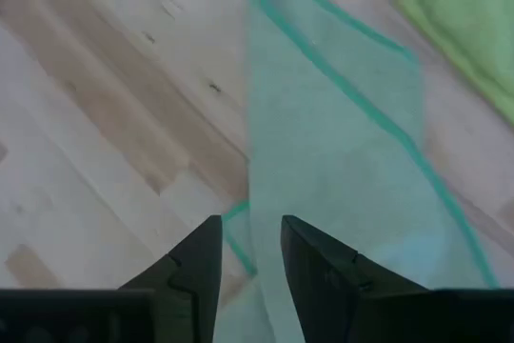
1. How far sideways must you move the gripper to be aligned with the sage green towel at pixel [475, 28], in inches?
It's 6.4 in right.
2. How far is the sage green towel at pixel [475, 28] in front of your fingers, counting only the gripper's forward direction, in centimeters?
Estimated 13.5 cm.
